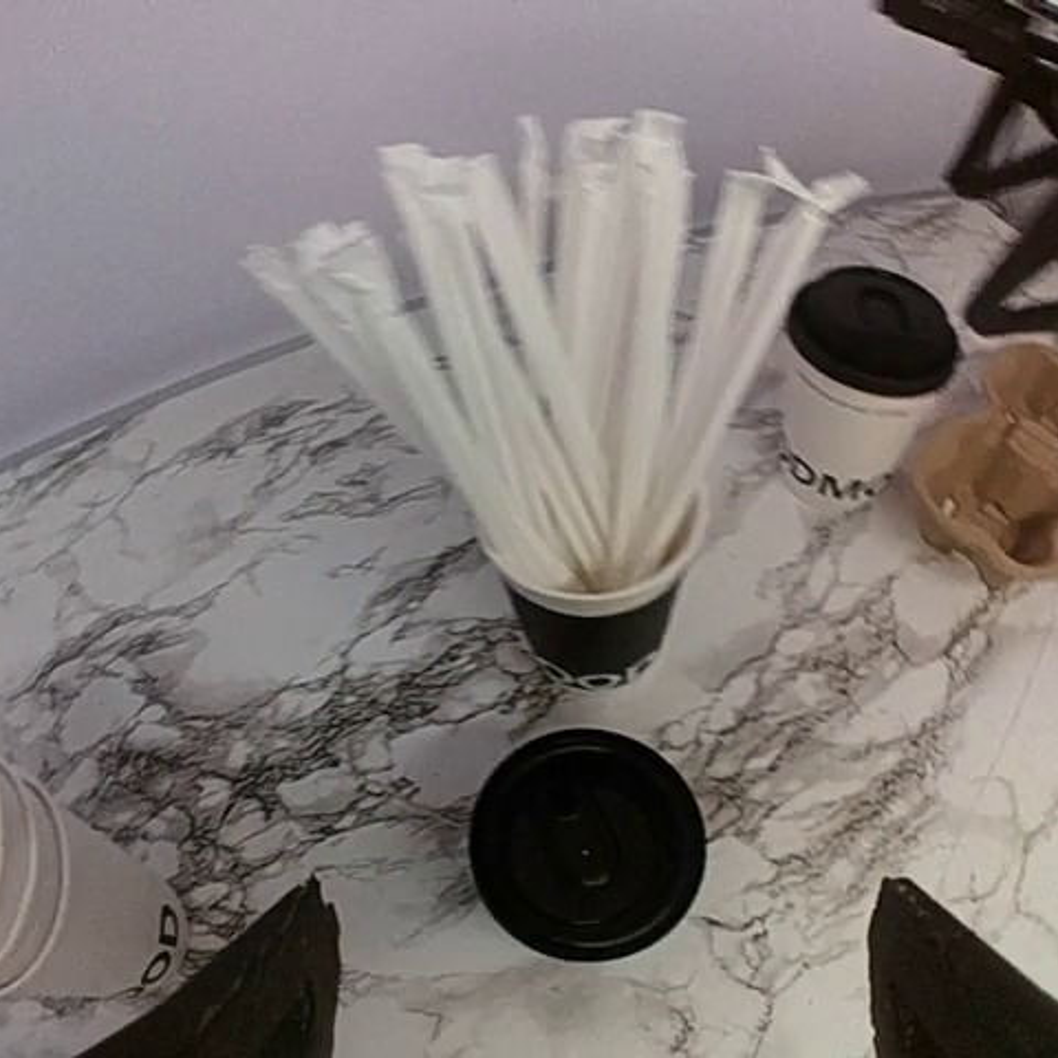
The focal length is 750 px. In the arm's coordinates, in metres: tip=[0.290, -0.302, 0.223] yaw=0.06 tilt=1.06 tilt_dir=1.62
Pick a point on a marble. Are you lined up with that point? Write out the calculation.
Marble: pixel (221, 616)
Spot straight below the gripper: (596, 987)
Offset right in the picture ≈ -0.206 m
Offset up in the picture ≈ 0.179 m
Picture right, in the arm's axes = (cos(yaw), sin(yaw)) = (cos(0.06), sin(0.06)) = (0.998, 0.060)
Picture up, in the arm's axes = (-sin(yaw), cos(yaw)) = (-0.060, 0.998)
Move = offset right × picture right + offset up × picture up = -0.206 × (0.998, 0.060) + 0.179 × (-0.060, 0.998) = (-0.216, 0.166) m
Target = tip + move = (0.290, -0.302) + (-0.216, 0.166) = (0.074, -0.136) m
Distance to move = √((-0.216)² + 0.166²) = 0.272 m
Lined up (within 0.02 m)? 0.272 ≥ 0.02, so no
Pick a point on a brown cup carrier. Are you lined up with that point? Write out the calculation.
Brown cup carrier: pixel (1001, 474)
Spot straight below the gripper: (596, 987)
Offset right in the picture ≈ 0.243 m
Offset up in the picture ≈ 0.256 m
Picture right, in the arm's axes = (cos(yaw), sin(yaw)) = (cos(0.06), sin(0.06)) = (0.998, 0.060)
Picture up, in the arm's axes = (-sin(yaw), cos(yaw)) = (-0.060, 0.998)
Move = offset right × picture right + offset up × picture up = 0.243 × (0.998, 0.060) + 0.256 × (-0.060, 0.998) = (0.227, 0.270) m
Target = tip + move = (0.290, -0.302) + (0.227, 0.270) = (0.517, -0.032) m
Distance to move = √(0.227² + 0.270²) = 0.353 m
Lined up (within 0.02 m)? 0.353 ≥ 0.02, so no
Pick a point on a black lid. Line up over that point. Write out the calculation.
Black lid: pixel (862, 325)
Spot straight below the gripper: (596, 987)
Offset right in the picture ≈ 0.125 m
Offset up in the picture ≈ 0.261 m
Picture right, in the arm's axes = (cos(yaw), sin(yaw)) = (cos(0.06), sin(0.06)) = (0.998, 0.060)
Picture up, in the arm's axes = (-sin(yaw), cos(yaw)) = (-0.060, 0.998)
Move = offset right × picture right + offset up × picture up = 0.125 × (0.998, 0.060) + 0.261 × (-0.060, 0.998) = (0.109, 0.268) m
Target = tip + move = (0.290, -0.302) + (0.109, 0.268) = (0.399, -0.034) m
Distance to move = √(0.109² + 0.268²) = 0.289 m
Lined up before moving (within 0.02 m)? 0.289 ≥ 0.02, so no
